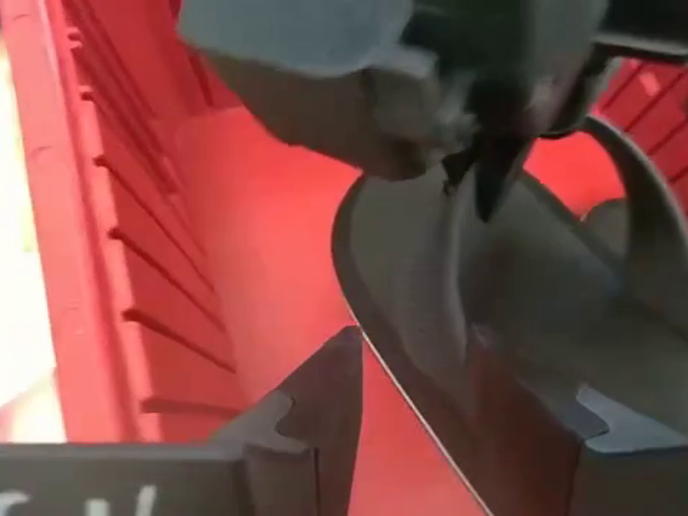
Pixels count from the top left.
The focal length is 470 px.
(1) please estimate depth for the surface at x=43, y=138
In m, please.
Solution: Around 0.175 m.
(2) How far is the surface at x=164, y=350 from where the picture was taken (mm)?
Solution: Around 190 mm.
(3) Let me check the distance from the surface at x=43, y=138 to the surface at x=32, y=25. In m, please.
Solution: Around 0.053 m.
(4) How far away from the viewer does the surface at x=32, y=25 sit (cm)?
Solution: Around 19.0 cm.
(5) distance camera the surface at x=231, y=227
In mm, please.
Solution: Around 376 mm.
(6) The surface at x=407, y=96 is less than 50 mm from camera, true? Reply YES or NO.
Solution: NO.
